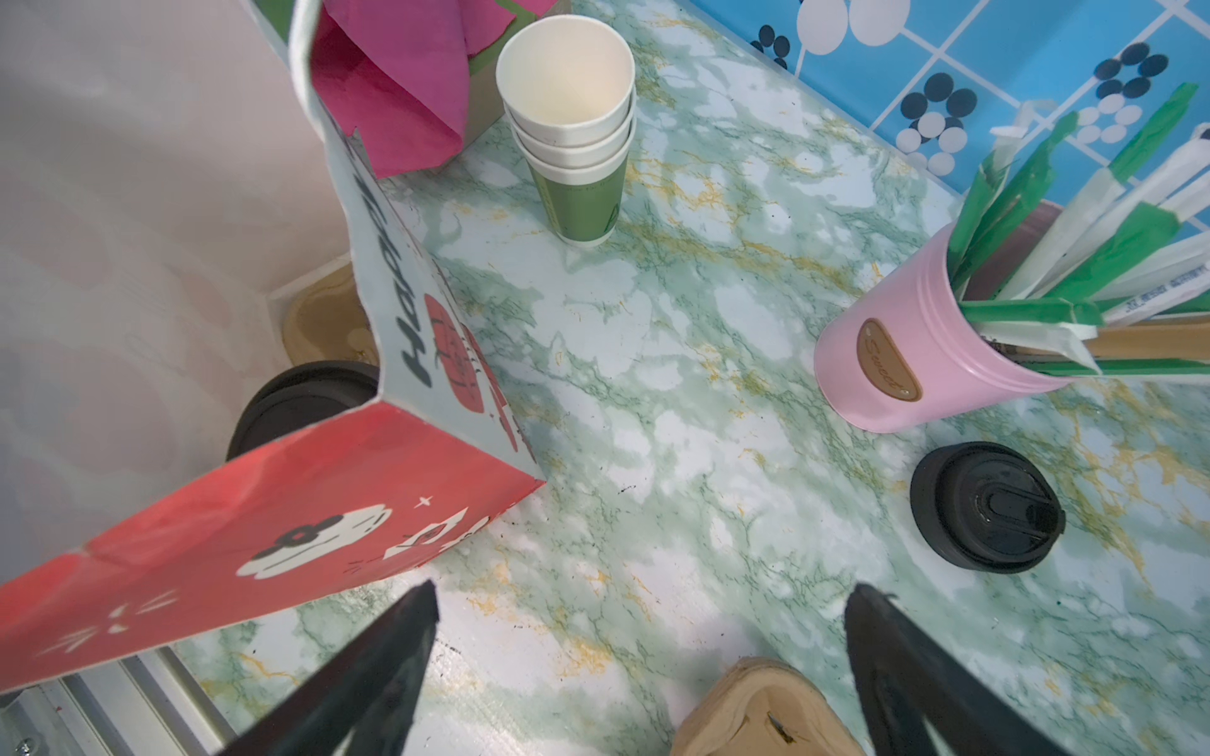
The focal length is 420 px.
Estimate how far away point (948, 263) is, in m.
0.230
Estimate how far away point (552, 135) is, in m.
0.262
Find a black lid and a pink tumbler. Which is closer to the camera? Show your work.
Black lid: pixel (989, 515), depth ≈ 30.6 cm
Pink tumbler: pixel (909, 368), depth ≈ 26.6 cm
Depths: 26.6 < 30.6
Closer: pink tumbler
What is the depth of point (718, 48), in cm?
47.9
